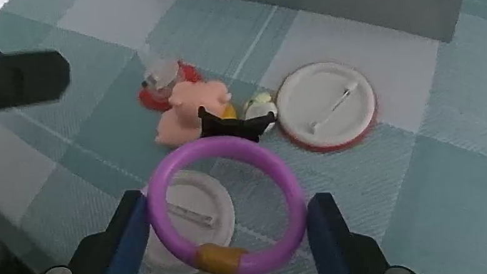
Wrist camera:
When the large white badge @ (328,105) is moved to the black bow charm, does it go right or left in the photo?
left

Compared to the small white pin badge @ (195,205), is the large white badge @ (328,105) more to the left or to the right in this photo?
right

So the gripper opens to 3 centimetres. Is the large white badge @ (328,105) narrow enough for it? Return a boolean.
false

Taking the red-rimmed trinket as reference, does the large white badge @ (328,105) lie to the right or left of it in the picture?
right

in the photo, does the black bow charm have to go down or up to get to the red-rimmed trinket?
up

